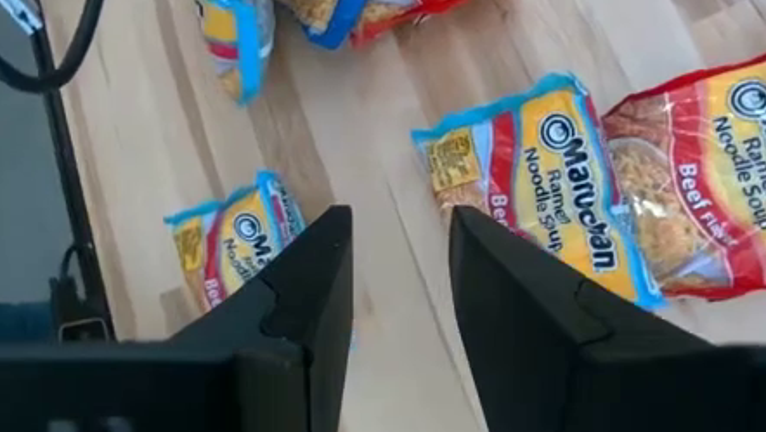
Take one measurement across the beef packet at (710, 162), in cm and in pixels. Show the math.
Real size ≈ 12.1 cm
Edge pixels: (681, 79), (755, 288)
Size in pixels = sqrt((755 - 681)^2 + (288 - 79)^2) = 222 px
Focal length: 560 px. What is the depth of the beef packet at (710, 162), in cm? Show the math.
Depth = focal length * real size / size in pixels = 560 * 12.1 / 222 = 30.5 cm
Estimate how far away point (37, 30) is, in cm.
56.3
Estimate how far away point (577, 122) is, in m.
0.32
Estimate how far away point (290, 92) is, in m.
0.45
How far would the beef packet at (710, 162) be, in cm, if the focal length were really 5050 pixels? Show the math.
Depth = focal length * real size / size in pixels = 5050 * 12.1 / 222 = 275.2 cm
